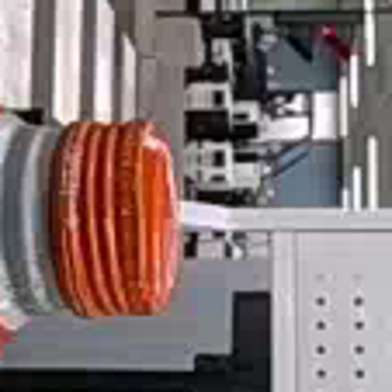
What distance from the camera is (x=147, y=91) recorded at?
6832 mm

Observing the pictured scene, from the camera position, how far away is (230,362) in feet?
4.57

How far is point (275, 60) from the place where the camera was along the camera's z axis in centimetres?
876.0

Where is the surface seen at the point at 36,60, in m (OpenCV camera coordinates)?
(-0.835, -0.702, 3.907)

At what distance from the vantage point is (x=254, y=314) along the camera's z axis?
1488 millimetres

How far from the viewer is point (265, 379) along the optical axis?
1382 mm

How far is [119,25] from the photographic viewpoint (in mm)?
5995

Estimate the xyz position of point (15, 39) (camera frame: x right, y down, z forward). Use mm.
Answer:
(-866, -744, 3584)

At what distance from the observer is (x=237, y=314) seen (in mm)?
1506

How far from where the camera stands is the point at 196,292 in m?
1.97

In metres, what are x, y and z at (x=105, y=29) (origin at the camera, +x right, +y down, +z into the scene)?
(-0.655, -1.191, 5.426)

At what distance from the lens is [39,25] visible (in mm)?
3956
